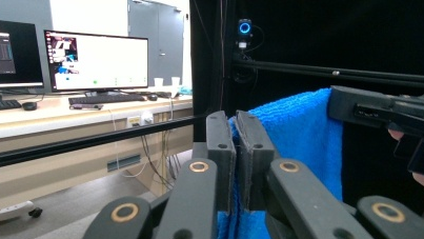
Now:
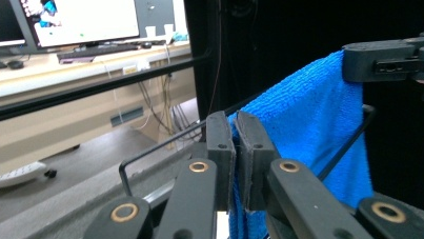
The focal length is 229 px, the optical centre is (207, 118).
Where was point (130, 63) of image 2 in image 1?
[135, 114]
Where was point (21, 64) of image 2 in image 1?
[35, 106]
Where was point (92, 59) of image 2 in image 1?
[100, 107]
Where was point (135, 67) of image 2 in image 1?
[139, 118]
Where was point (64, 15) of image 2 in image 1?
[84, 65]
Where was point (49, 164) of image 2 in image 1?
[36, 203]
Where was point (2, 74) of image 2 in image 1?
[15, 114]
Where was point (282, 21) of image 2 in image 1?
[278, 92]
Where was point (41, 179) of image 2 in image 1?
[24, 218]
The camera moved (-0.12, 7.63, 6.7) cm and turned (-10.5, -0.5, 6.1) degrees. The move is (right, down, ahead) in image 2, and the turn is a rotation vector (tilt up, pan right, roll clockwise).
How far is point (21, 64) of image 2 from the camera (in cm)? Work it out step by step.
In image 1: (35, 106)
Lens distortion: small
With the camera's turn undone = (35, 106) rotated by (10.5, 0.5, -6.1) degrees = (32, 82)
Parallax in y = 82 - 64 = 18 px
Pixels from centre = 82 - 118 = -36 px
Depth = (focal length * move down - pixels from centre * move ahead) / parallax = (229 * 7.63 - (-36) * 6.7) / 18 = (1747.27 - (-241.2)) / 18 = 1988.47 / 18 = 110.5 cm
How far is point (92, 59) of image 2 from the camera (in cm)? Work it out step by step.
In image 1: (100, 107)
Lens distortion: small
With the camera's turn undone = (100, 107) rotated by (10.5, 0.5, -6.1) degrees = (97, 76)
Parallax in y = 76 - 59 = 17 px
Pixels from centre = 76 - 118 = -42 px
Depth = (focal length * move down - pixels from centre * move ahead) / parallax = (229 * 7.63 - (-42) * 6.7) / 17 = (1747.27 - (-281.4)) / 17 = 2028.67 / 17 = 119.3 cm
